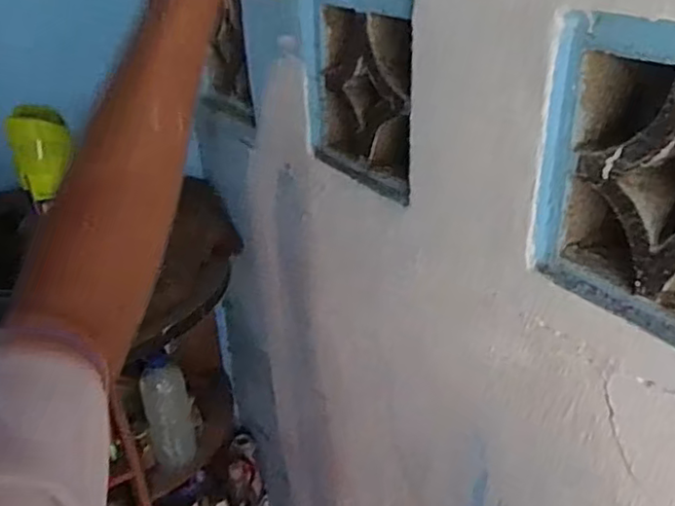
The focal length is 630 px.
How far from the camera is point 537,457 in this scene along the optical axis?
1.835 ft

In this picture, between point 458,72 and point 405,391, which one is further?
point 405,391

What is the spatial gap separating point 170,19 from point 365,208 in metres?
0.360

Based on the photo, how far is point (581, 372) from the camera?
0.482m

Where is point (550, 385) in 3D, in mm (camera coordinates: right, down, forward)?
(177, 110, 514)

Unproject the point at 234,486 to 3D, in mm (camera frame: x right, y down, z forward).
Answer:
(-202, 457, 1242)

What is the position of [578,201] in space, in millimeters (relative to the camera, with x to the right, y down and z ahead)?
(185, -39, 475)

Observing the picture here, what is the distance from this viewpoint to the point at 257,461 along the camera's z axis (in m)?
1.351

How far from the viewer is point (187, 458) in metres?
1.043

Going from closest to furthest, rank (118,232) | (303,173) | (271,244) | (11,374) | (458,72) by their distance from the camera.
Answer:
1. (11,374)
2. (118,232)
3. (458,72)
4. (303,173)
5. (271,244)

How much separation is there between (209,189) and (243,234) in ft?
0.412

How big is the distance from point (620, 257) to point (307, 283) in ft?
1.680

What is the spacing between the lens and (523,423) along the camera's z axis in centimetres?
55.9

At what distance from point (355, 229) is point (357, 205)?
0.032 m

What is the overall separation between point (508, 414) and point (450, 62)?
0.319m

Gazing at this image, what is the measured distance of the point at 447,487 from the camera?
72.1 centimetres

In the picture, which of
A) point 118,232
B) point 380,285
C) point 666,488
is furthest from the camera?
point 380,285

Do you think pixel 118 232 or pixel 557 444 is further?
pixel 557 444

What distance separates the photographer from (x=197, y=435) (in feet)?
3.468

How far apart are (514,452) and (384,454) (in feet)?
0.951

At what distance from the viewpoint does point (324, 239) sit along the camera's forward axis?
803mm

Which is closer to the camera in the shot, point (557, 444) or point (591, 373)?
point (591, 373)

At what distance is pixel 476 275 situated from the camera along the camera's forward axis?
0.559 m
